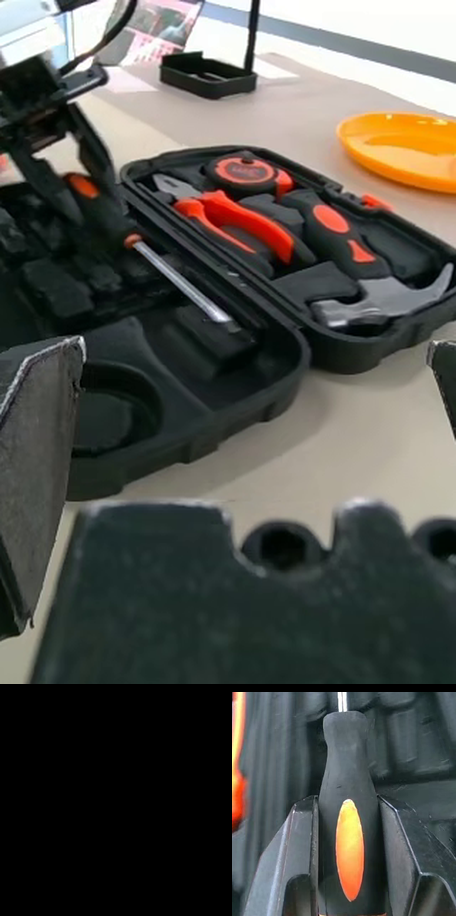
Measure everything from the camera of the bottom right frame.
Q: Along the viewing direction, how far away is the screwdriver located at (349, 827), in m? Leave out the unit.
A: 0.077
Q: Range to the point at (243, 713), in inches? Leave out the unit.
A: 4.8
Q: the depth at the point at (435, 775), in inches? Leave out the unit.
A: 4.0
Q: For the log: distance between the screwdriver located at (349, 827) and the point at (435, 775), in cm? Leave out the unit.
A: 4.7
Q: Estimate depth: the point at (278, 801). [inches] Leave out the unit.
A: 4.2
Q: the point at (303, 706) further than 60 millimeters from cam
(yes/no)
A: yes
